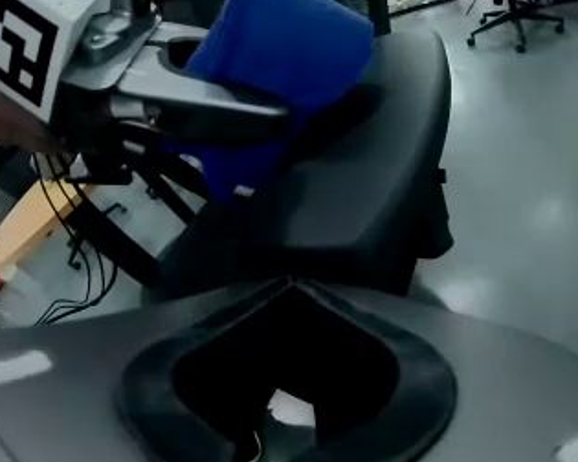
Seen from the camera, which is farther off, pixel x=452, y=270 or pixel x=542, y=19?
pixel x=542, y=19
Tell me whether pixel x=46, y=54 is closer to the camera than pixel x=422, y=24.
Yes
depth check: pixel x=131, y=213 beyond pixel x=270, y=2?
Yes
camera to pixel x=268, y=68 distance pls
(Unit: cm)
13.0
Please estimate how far pixel x=452, y=270 lies from pixel x=268, y=68. (Unit: cm)
94.0
